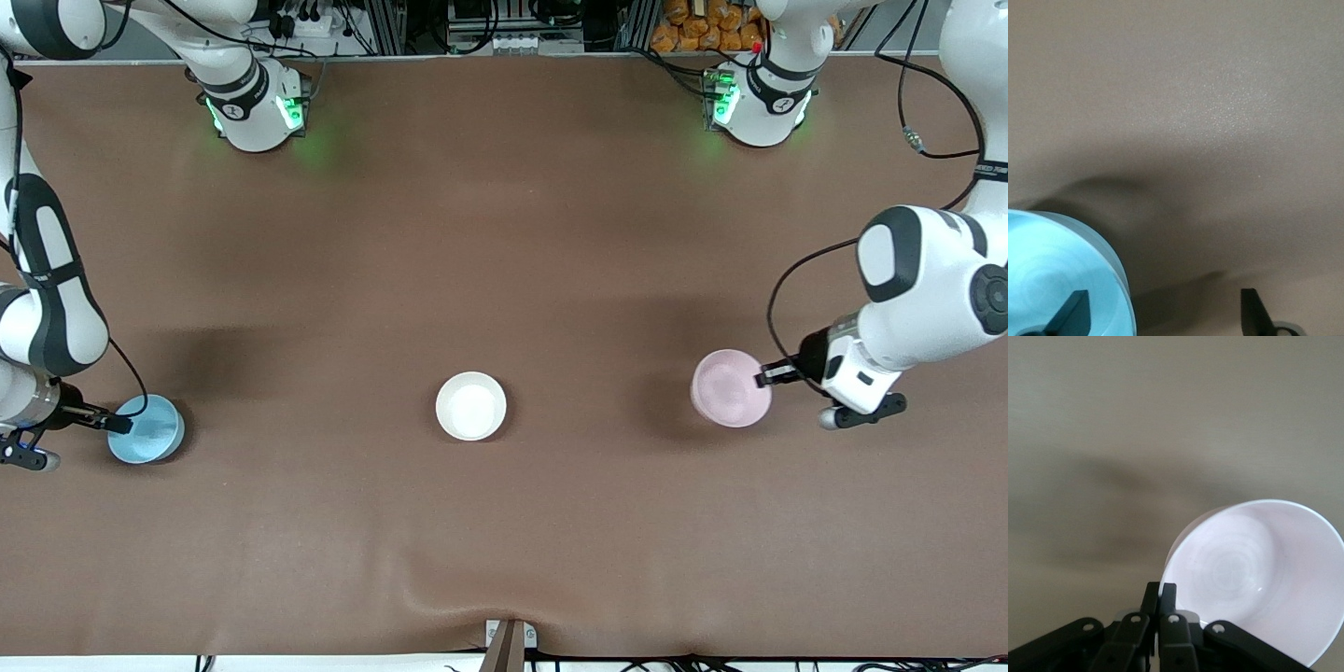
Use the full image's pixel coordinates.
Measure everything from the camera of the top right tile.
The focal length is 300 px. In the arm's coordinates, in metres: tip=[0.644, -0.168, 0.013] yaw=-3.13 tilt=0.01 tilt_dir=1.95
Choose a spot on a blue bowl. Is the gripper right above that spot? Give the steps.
Blue bowl: pixel (1011, 298)
Spot straight below the gripper: (1167, 283)
Error right in the image ≈ -0.095 m
Error up in the image ≈ -0.008 m
Image right, in the arm's axes = (cos(yaw), sin(yaw)) = (cos(-3.13), sin(-3.13)) = (-1.000, -0.012)
Image up, in the arm's axes = (-sin(yaw), cos(yaw)) = (0.012, -1.000)
Move = error right × image right + error up × image up = -0.095 × (-1.000, -0.012) + (-0.008) × (0.012, -1.000) = (0.095, 0.009) m
Goal = tip + move = (0.644, -0.168) + (0.095, 0.009) = (0.739, -0.159) m
Distance to move = √(0.095² + 0.009²) = 0.095 m
Lined up (within 0.02 m)? 0.095 ≥ 0.02, so no
